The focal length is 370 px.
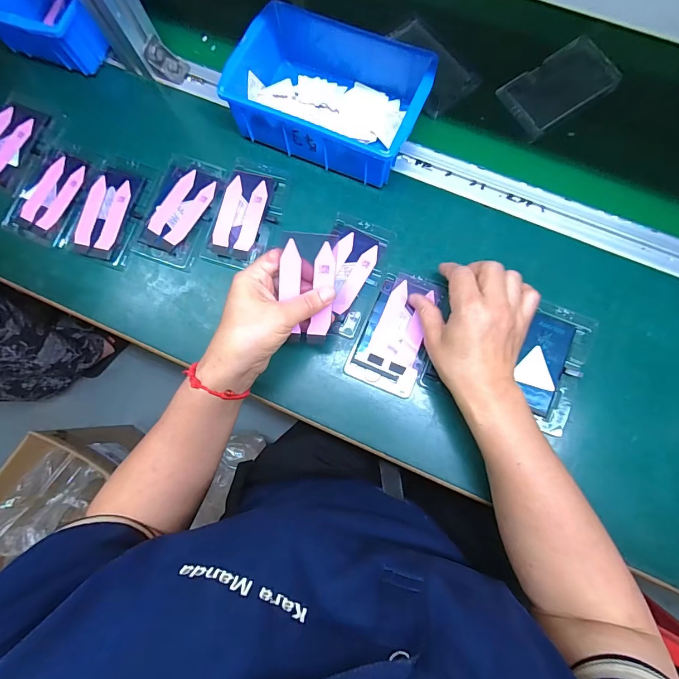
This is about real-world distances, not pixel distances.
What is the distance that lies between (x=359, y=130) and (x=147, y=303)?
0.31 m

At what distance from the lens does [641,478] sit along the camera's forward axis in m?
0.37

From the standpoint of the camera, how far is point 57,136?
1.475ft

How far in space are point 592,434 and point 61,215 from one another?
62.7 centimetres

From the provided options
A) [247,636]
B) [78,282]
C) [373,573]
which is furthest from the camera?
[78,282]

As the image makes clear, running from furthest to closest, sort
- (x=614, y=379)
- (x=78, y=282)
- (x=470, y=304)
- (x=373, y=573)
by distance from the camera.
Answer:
(x=78, y=282) > (x=614, y=379) > (x=470, y=304) > (x=373, y=573)

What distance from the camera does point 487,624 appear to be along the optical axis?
0.23 metres

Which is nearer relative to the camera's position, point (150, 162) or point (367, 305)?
point (367, 305)

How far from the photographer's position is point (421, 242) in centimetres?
40.8

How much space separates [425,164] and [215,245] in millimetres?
262

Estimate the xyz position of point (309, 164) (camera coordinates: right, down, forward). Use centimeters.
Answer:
(-3.5, -20.4, 43.1)

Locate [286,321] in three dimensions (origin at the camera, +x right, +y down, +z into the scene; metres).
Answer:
(-0.044, -0.015, 0.306)

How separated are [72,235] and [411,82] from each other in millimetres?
419

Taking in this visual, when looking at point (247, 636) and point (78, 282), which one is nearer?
point (247, 636)

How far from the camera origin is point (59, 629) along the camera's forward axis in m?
0.17

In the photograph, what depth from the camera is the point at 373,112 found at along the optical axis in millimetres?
429

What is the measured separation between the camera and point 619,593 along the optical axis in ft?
0.92

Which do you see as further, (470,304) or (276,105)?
(276,105)

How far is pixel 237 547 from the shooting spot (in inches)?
8.92

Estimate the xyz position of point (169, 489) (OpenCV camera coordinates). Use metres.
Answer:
(-0.150, 0.132, 0.325)

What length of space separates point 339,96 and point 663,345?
0.45m

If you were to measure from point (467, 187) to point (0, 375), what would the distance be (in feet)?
3.43

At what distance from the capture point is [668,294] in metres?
0.40
